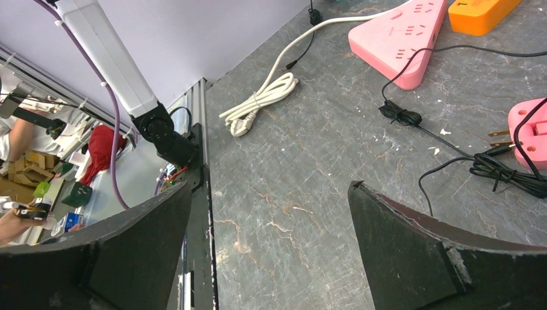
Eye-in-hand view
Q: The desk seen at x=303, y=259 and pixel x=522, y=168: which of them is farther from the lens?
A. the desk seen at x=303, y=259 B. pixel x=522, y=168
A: A
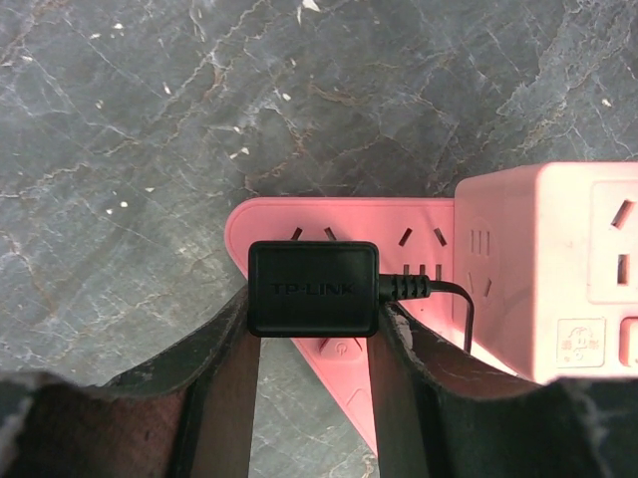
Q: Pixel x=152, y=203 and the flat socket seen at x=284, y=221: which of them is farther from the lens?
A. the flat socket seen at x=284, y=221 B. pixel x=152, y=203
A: B
